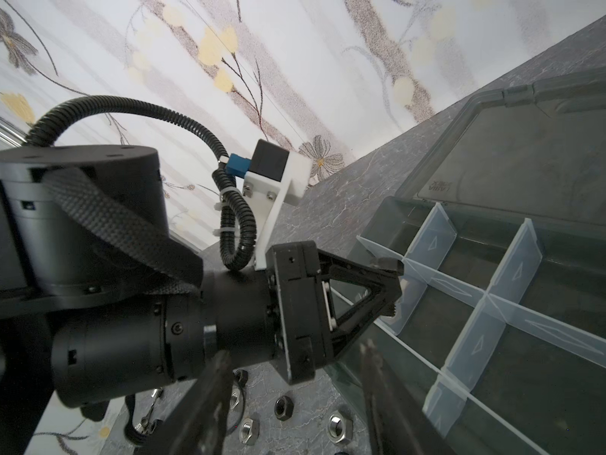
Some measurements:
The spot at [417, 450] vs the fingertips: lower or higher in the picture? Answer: The spot at [417, 450] is lower in the picture.
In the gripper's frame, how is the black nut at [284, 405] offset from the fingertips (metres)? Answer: It's 0.011 metres left, 0.241 metres down and 0.121 metres forward.
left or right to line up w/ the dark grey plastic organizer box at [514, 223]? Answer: Confirmed: right.
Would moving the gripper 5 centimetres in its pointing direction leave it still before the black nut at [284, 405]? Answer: yep
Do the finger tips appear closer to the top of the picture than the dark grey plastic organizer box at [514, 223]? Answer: Nope.
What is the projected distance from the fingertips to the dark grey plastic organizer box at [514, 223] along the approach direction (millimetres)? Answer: About 120 millimetres.
